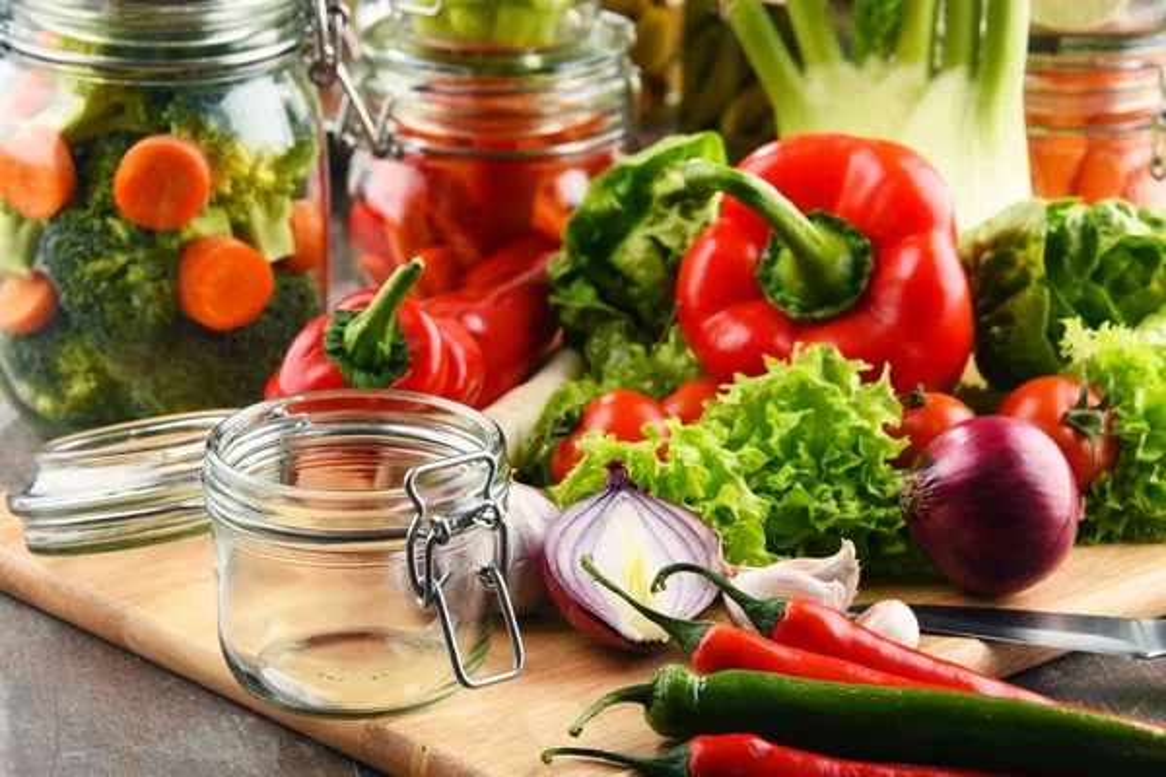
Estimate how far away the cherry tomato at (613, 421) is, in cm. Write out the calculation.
Edge pixels: (550, 463), (663, 407)
Physical span ≈ 3.9 cm
Span in pixels = sqrt((663 - 550)^2 + (463 - 407)^2) = 126 px
Focal length ≈ 3710 px
Depth = focal length * physical span / span in pixels = 3710 * 3.9 / 126 = 114.8 cm
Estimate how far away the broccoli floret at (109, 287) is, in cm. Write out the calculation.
Edge pixels: (38, 261), (177, 261)
Physical span ≈ 4.4 cm
Span in pixels = 177 - 38 = 139 px
Depth = focal length * physical span / span in pixels = 3710 * 4.4 / 139 = 117.4 cm
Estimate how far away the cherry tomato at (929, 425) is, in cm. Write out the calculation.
Edge pixels: (891, 463), (965, 404)
Physical span ≈ 2.9 cm
Span in pixels = sqrt((965 - 891)^2 + (463 - 404)^2) = 95 px
Depth = focal length * physical span / span in pixels = 3710 * 2.9 / 95 = 113.3 cm
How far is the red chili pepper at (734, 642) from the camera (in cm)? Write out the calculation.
Edge pixels: (582, 558), (940, 689)
Physical span ≈ 10.5 cm
Span in pixels = sqrt((940 - 582)^2 + (689 - 558)^2) = 381 px
Depth = focal length * physical span / span in pixels = 3710 * 10.5 / 381 = 102.2 cm
